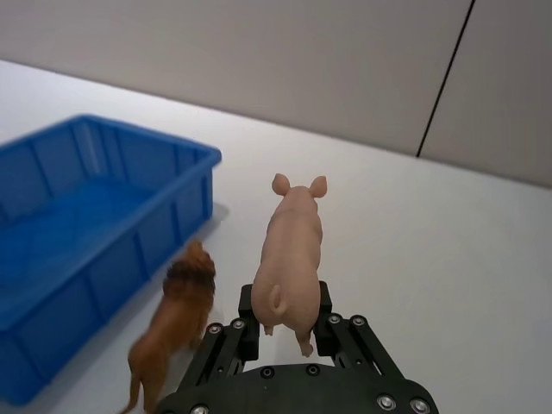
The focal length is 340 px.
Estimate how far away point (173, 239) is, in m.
0.303
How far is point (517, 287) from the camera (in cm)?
31.2
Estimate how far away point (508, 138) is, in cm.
45.6
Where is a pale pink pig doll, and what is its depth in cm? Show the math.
Location: (291, 245)
Opposite edges: (261, 263), (318, 266)
Size in the image = sqrt((318 - 261)**2 + (266 - 263)**2) = 57 px
Real size ~ 2.7 cm
Depth = focal length * real size / size in the image = 340 * 2.7 / 57 = 16.1 cm
